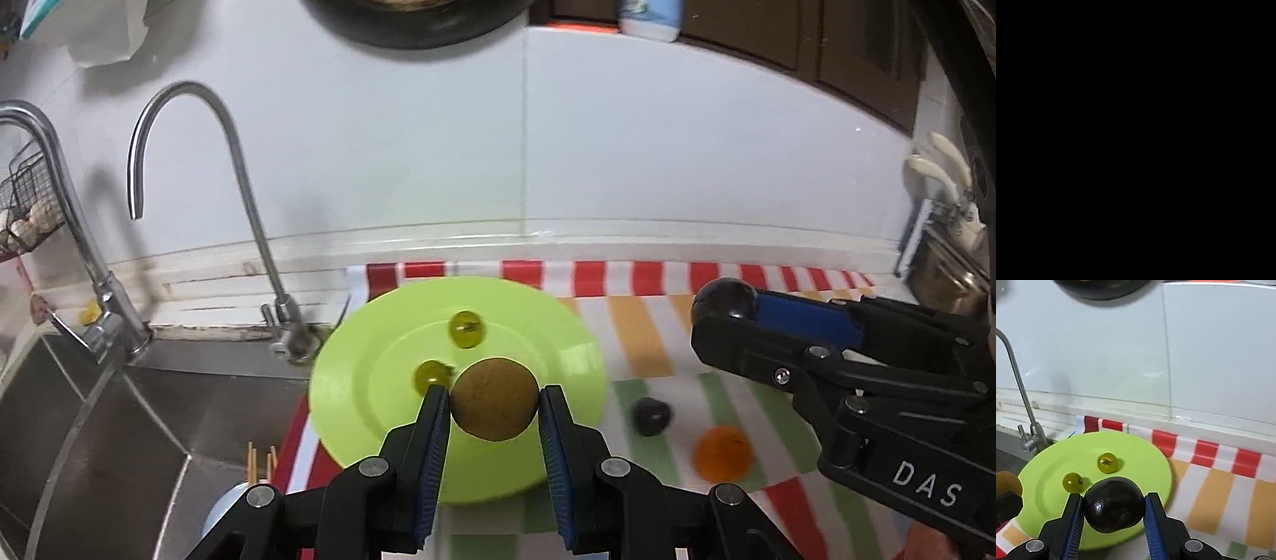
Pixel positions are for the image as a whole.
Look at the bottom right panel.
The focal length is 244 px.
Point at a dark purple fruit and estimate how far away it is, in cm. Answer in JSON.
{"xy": [1114, 503], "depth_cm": 11.1}
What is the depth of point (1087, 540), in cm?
24.7
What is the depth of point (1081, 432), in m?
0.460
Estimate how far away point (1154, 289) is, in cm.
27.8
